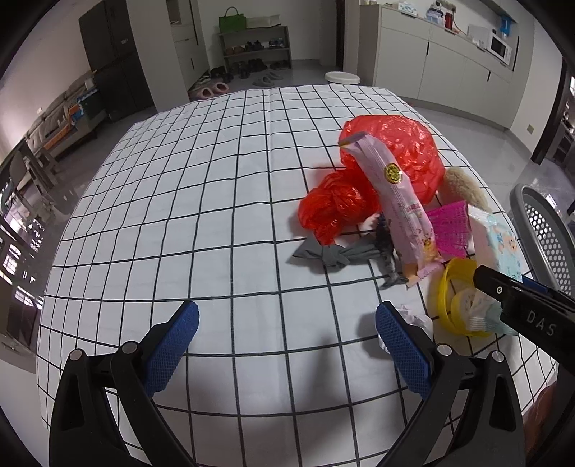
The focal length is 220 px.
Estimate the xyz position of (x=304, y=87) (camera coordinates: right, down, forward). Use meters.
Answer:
(0.038, -0.348, 0.414)

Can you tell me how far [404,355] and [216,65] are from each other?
318.2 cm

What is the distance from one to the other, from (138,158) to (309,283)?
358 mm

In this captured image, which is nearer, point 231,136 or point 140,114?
point 231,136

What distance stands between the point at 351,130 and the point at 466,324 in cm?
19.5

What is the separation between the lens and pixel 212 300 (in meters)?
0.165

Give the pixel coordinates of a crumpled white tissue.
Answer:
[413, 320]

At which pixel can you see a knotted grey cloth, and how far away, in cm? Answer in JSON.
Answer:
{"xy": [334, 255], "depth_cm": 16.5}

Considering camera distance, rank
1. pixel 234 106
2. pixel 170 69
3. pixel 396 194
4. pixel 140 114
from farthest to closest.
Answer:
1. pixel 140 114
2. pixel 170 69
3. pixel 234 106
4. pixel 396 194

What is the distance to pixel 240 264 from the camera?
0.183 metres

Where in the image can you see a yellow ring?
[446,287]

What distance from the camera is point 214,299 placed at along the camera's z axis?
16.6 cm

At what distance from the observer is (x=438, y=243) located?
0.153 m

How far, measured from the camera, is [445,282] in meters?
0.160

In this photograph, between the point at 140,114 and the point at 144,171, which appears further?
the point at 140,114

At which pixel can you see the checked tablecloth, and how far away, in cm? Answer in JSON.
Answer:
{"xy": [216, 216], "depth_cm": 21.4}

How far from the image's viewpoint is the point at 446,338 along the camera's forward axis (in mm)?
133

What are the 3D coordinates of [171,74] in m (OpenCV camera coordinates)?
(-0.968, -1.392, 1.254)

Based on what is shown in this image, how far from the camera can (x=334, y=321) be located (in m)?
0.152

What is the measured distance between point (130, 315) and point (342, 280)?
0.634ft

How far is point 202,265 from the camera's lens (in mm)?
184
